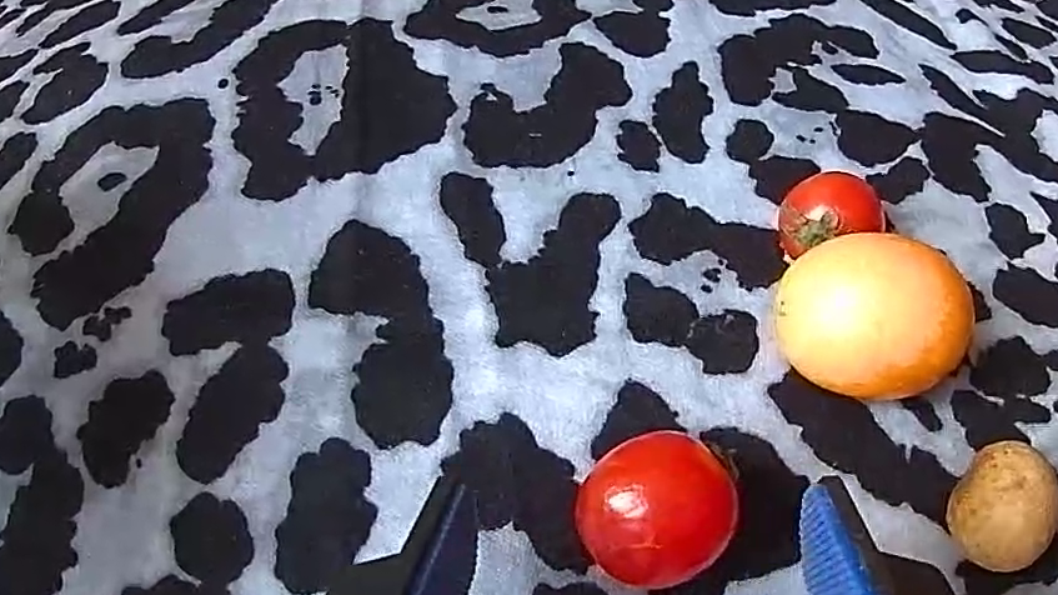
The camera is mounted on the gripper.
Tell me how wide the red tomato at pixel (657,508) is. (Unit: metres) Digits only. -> 0.029
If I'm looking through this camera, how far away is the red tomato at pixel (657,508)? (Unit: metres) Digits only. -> 0.129
